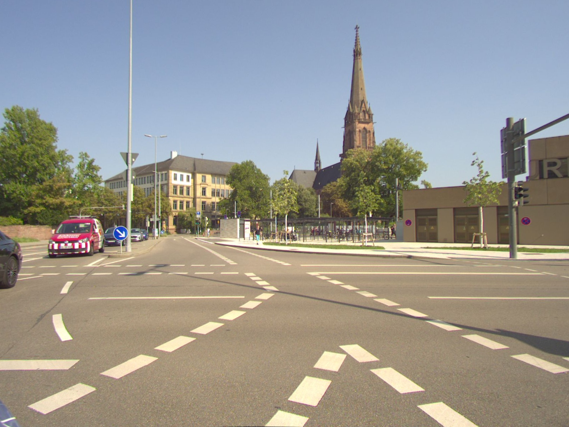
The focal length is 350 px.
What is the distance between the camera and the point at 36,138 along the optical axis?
59.5m

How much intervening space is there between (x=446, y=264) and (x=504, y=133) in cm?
866

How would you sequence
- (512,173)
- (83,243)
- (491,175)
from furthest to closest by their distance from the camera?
(491,175), (512,173), (83,243)

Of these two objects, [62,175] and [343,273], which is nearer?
[343,273]

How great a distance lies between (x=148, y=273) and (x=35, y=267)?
4.49 metres

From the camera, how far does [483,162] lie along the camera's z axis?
73.4 ft

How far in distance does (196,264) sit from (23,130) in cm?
6282

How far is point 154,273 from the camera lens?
32.4ft

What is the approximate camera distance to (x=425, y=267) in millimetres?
11417

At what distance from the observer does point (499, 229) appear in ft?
93.2

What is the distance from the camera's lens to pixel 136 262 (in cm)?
1261

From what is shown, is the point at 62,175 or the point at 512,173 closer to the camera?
the point at 512,173

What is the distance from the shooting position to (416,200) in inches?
1251

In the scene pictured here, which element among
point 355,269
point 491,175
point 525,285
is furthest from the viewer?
point 491,175

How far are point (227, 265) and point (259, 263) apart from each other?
3.98ft

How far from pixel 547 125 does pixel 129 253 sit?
17.9 meters

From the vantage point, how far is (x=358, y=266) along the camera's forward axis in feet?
39.3

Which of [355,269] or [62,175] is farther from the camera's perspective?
[62,175]

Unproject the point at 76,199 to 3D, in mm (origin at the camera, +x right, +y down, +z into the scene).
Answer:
(-37388, -2468, 61532)

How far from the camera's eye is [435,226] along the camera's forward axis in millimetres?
31186

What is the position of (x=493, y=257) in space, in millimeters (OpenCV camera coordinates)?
(9456, 1950, 16784)

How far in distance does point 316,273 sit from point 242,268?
258cm

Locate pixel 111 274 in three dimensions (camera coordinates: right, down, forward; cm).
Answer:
(-478, 164, 952)
